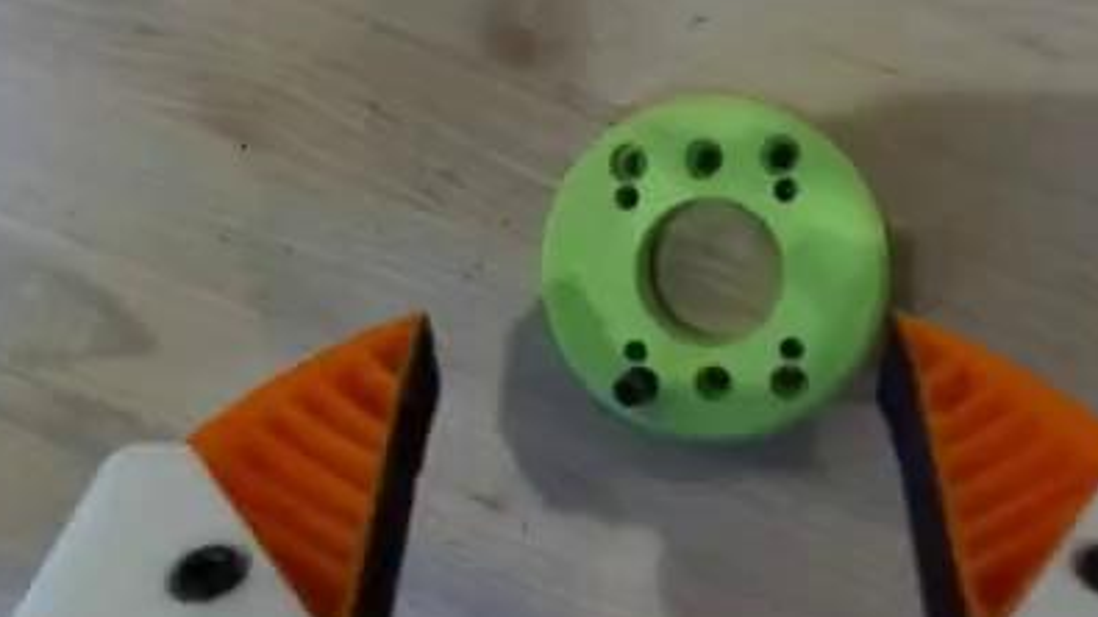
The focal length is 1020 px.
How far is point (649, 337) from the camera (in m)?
0.26
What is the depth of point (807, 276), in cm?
25.2
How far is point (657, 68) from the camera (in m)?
0.28
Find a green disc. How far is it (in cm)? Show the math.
Location: (696, 384)
Endpoints: (543, 268), (885, 268)
Size in pixels = 885 - 543 = 342 px
Actual size ≈ 8.7 cm
Depth = focal length · actual size / size in pixels = 1020 · 8.7 / 342 = 25.9 cm
